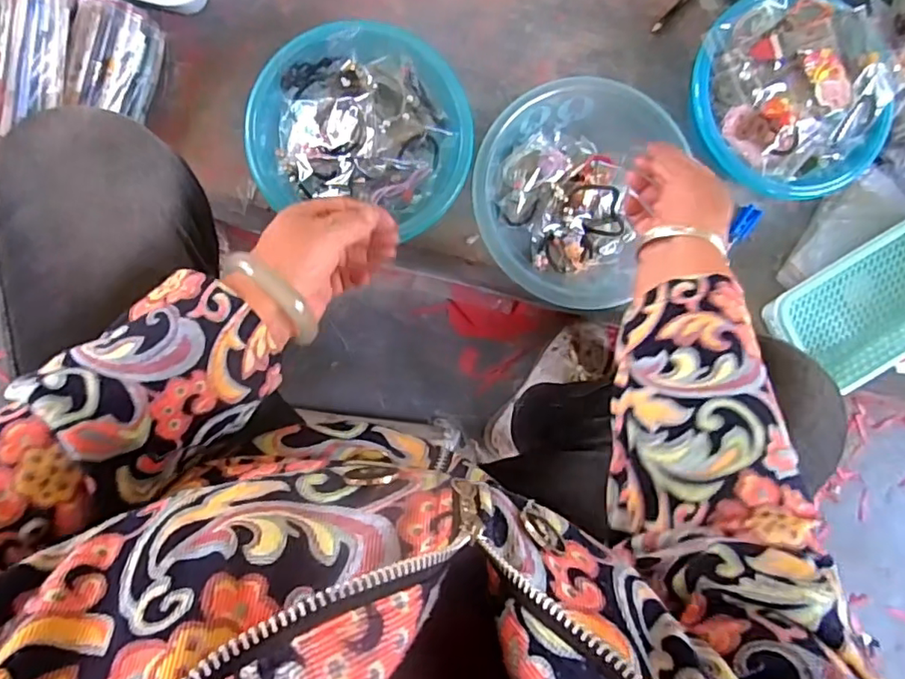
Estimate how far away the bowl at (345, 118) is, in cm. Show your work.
Endpoints: (243, 131), (474, 131)
Physical span ~ 24.7 cm
Span in pixels = 474 - 243 = 231 px
Focal length ~ 580 px
Distance from the camera = focal length * physical span / span in pixels = 580 * 24.7 / 231 = 62.0 cm
